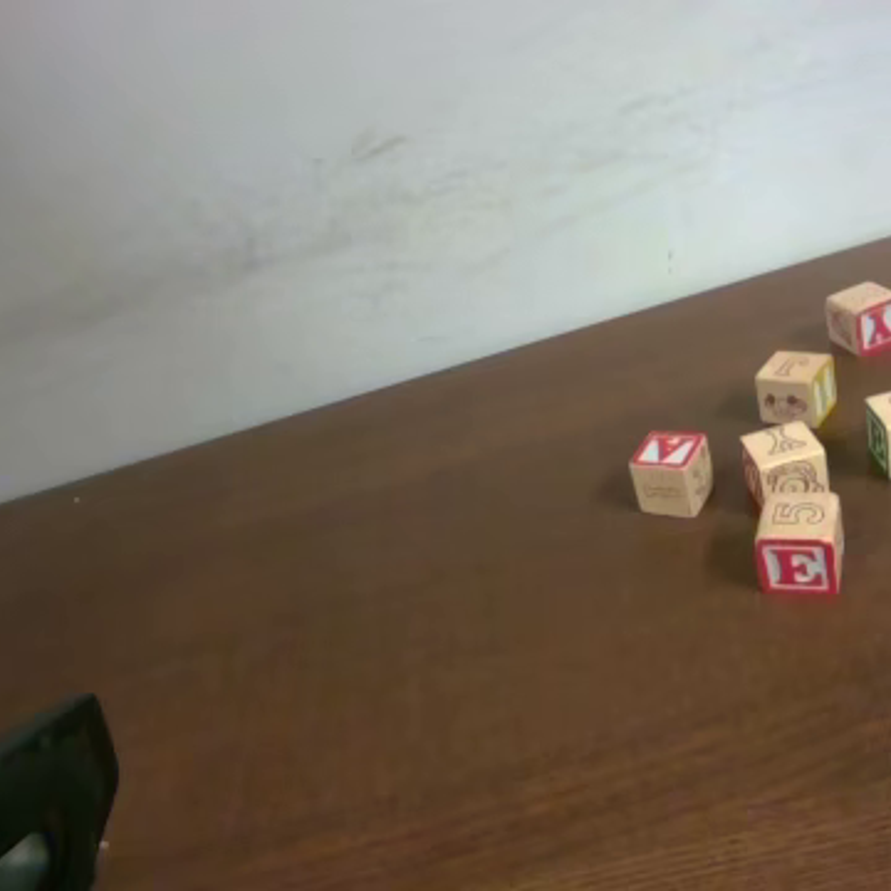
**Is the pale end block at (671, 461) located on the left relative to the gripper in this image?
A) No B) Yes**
A)

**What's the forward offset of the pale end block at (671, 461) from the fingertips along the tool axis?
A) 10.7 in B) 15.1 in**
A)

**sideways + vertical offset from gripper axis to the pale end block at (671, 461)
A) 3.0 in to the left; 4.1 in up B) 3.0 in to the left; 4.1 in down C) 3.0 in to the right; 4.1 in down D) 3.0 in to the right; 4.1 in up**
C)

